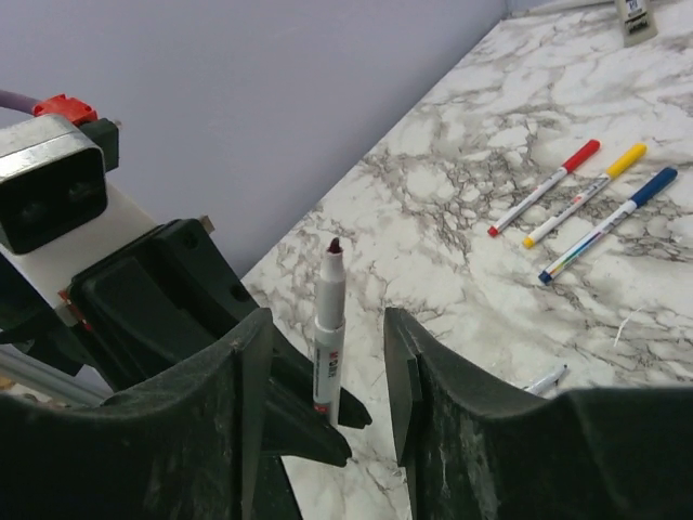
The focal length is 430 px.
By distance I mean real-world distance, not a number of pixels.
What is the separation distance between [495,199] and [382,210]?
17.3cm

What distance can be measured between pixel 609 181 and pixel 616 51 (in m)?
0.230

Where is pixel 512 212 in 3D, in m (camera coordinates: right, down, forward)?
(0.171, -0.051, 0.443)

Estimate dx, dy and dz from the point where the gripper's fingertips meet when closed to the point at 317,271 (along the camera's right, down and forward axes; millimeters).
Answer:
(-38, -5, 471)

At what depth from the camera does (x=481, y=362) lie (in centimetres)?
37.1

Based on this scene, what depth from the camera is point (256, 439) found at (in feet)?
0.387

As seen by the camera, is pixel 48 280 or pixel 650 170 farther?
pixel 650 170

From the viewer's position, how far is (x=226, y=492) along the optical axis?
3.45 inches

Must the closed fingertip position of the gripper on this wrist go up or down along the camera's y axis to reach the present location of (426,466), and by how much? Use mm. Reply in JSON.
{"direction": "down", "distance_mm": 21}

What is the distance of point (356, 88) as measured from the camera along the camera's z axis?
736 mm

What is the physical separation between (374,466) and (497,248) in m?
0.242

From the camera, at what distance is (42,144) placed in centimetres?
15.2

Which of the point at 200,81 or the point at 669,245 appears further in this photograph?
the point at 200,81

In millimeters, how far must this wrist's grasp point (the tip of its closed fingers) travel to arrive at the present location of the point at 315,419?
49

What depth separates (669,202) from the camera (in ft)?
1.161

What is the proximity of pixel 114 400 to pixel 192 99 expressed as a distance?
65.9 cm

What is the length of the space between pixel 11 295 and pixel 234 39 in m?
0.548

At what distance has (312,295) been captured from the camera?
590 mm

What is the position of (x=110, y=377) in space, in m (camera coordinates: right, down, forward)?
(-0.102, 0.050, 0.182)

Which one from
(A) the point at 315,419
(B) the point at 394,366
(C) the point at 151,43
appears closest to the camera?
(B) the point at 394,366

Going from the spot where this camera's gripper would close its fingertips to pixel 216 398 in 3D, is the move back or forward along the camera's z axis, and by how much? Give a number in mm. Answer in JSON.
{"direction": "back", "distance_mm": 68}

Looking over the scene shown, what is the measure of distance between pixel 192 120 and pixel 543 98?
0.504 metres

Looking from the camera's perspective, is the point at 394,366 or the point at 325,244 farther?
the point at 325,244

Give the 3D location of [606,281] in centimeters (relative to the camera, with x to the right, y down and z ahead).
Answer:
(21.1, 1.6, 34.5)

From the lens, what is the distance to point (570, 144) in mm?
465

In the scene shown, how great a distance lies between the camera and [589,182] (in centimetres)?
41.7

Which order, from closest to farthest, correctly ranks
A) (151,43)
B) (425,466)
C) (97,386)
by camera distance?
1. (425,466)
2. (151,43)
3. (97,386)
